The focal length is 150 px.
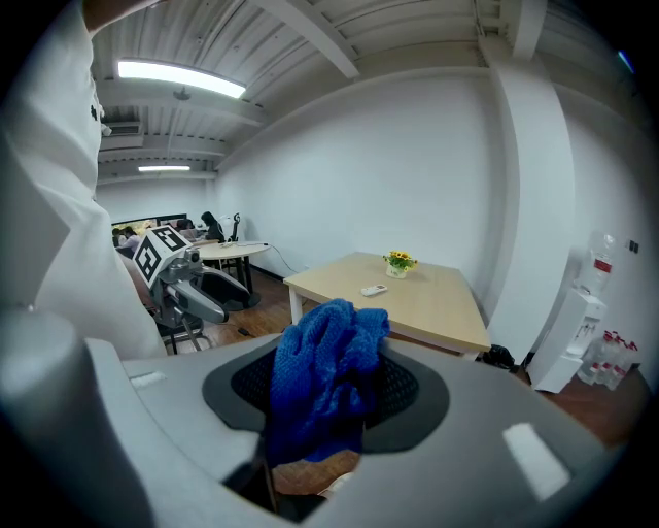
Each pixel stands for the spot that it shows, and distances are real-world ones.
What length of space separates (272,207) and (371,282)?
1956 mm

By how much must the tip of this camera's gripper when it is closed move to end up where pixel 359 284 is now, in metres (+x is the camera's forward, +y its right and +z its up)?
(0.688, 0.166, -0.072)

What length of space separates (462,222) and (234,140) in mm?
3989

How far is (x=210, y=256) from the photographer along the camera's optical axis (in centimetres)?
126.2

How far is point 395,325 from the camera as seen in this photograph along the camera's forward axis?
47.9 cm

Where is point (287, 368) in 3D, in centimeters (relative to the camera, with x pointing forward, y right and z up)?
(6.5, -2.0, -5.3)

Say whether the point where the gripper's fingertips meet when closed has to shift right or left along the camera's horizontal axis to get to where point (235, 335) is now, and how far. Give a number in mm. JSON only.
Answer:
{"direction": "left", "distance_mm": 845}

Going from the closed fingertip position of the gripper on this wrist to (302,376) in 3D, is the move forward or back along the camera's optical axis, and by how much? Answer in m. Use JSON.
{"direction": "back", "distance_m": 0.042}

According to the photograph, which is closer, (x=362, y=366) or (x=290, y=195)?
(x=362, y=366)

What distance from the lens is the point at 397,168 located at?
3.773 ft

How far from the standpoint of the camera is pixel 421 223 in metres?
1.16

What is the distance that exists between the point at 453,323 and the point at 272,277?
8.333 ft

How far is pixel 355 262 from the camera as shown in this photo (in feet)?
3.85

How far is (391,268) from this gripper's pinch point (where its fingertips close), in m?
0.84

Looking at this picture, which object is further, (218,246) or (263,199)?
(263,199)

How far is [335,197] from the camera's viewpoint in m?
1.56

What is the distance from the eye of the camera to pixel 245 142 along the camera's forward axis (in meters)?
2.17

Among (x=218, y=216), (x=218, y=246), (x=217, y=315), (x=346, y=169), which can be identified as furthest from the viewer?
(x=218, y=216)

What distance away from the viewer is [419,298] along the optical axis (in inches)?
24.90

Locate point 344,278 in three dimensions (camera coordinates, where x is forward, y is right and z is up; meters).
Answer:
(0.859, 0.084, -0.105)

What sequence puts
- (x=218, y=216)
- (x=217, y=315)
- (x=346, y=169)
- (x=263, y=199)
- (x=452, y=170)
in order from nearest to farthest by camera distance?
(x=217, y=315), (x=452, y=170), (x=346, y=169), (x=263, y=199), (x=218, y=216)

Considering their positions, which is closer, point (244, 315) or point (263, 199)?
point (244, 315)

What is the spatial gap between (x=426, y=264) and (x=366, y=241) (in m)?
0.59

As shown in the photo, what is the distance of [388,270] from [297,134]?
1.96 metres

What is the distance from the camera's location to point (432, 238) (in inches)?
44.54

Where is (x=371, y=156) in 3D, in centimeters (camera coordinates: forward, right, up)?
(124.5, 38.3, 95.3)

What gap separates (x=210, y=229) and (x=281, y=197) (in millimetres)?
1344
